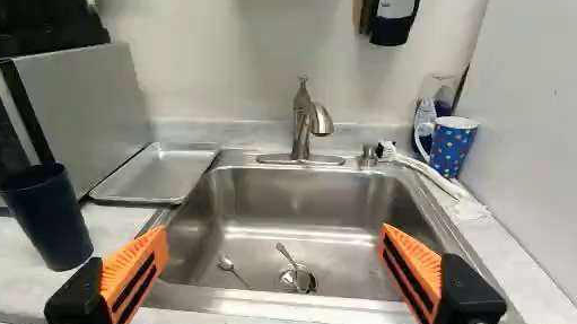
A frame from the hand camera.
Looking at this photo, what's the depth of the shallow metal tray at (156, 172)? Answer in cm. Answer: 73.5
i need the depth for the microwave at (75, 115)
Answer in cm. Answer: 55.6
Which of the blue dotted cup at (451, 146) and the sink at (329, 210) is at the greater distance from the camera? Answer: sink
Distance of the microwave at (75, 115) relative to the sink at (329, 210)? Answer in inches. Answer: 26.1
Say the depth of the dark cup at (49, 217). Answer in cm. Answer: 40.4
